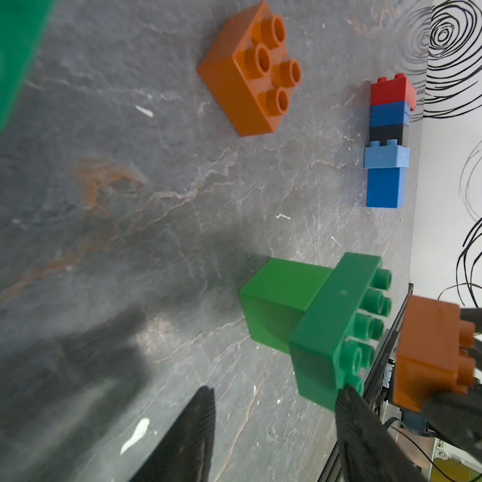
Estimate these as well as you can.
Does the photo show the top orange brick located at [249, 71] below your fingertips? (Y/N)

N

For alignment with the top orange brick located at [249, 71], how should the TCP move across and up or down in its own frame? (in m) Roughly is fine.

0.01 to the left and 0.10 up

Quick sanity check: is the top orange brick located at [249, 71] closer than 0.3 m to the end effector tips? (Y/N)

Y

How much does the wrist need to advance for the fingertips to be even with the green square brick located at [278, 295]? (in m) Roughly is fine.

0.04

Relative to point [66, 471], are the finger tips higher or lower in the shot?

higher

